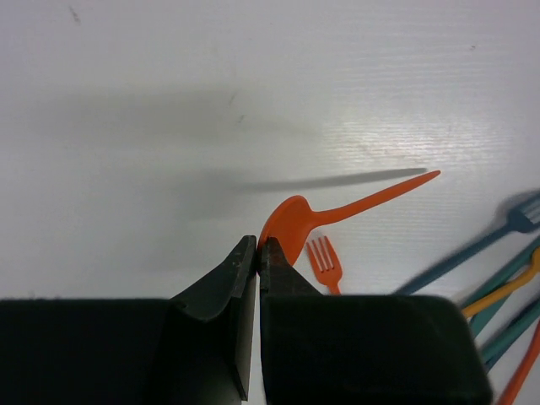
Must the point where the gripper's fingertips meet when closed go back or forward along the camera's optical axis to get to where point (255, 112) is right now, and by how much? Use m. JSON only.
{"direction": "forward", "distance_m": 0.103}

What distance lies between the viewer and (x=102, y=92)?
0.257 m

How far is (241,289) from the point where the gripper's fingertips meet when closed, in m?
0.064

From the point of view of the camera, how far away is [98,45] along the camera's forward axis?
250 mm

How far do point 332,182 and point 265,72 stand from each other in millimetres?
98

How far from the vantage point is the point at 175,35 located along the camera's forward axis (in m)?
0.245

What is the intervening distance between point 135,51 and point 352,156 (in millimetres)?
184

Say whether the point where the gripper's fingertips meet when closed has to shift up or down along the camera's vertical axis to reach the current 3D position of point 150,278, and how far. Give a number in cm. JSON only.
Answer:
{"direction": "down", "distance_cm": 4.6}

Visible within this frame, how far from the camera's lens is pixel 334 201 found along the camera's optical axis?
26.3cm

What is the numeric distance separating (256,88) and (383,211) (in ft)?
0.452

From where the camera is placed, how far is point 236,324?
0.200ft

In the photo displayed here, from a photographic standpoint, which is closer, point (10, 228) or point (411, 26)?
point (411, 26)

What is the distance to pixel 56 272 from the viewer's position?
0.954 ft

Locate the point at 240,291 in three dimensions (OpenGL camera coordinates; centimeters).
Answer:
(-0.8, -2.2, -8.5)

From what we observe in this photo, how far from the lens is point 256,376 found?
0.065 metres

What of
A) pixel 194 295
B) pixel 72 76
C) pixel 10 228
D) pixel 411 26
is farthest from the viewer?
pixel 10 228

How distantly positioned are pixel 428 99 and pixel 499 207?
102 millimetres

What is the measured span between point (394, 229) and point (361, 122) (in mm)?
89

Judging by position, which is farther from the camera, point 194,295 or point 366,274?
point 366,274

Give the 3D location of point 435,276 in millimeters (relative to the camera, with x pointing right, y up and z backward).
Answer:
(135, -57, -269)

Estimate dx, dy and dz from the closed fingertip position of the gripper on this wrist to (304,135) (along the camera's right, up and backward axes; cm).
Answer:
(3.0, 7.1, -10.4)

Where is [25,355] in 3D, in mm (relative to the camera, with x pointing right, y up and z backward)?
(-23, -14, -30)

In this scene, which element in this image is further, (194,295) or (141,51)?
(141,51)

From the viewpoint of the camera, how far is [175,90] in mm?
253

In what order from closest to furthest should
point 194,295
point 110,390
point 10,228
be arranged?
1. point 110,390
2. point 194,295
3. point 10,228

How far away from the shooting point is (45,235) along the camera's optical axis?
284 mm

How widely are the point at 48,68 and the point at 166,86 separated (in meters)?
0.096
